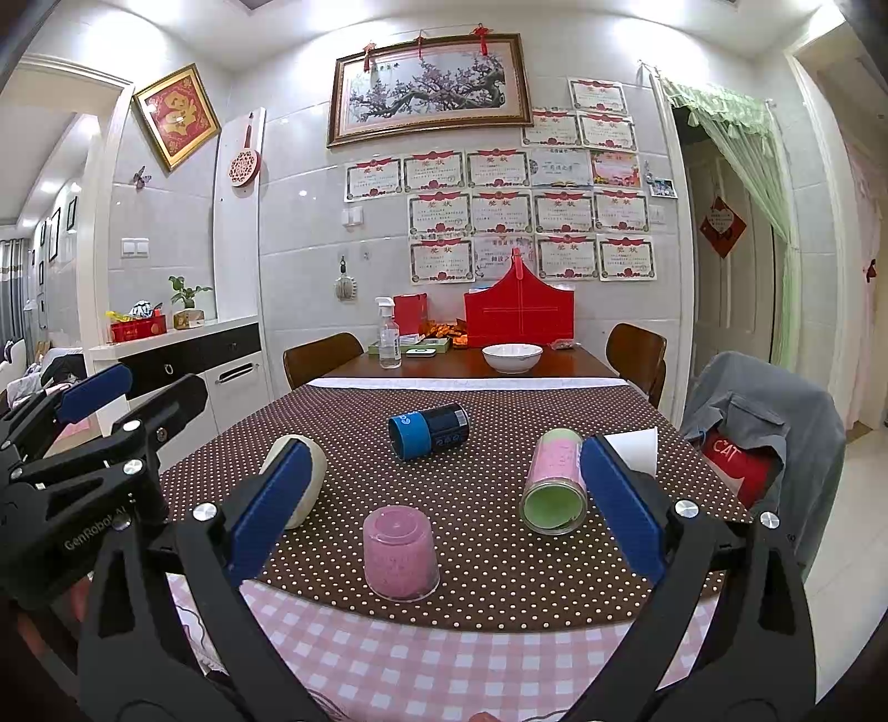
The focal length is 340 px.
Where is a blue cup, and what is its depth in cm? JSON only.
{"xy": [429, 431], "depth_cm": 47.9}
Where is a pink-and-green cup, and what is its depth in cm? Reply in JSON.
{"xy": [555, 482], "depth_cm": 30.0}
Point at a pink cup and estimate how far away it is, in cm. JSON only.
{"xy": [400, 556], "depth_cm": 22.5}
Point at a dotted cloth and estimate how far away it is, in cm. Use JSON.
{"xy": [500, 567], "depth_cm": 26.7}
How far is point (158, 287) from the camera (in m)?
1.209
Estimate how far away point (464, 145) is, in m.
1.355
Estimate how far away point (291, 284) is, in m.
1.588
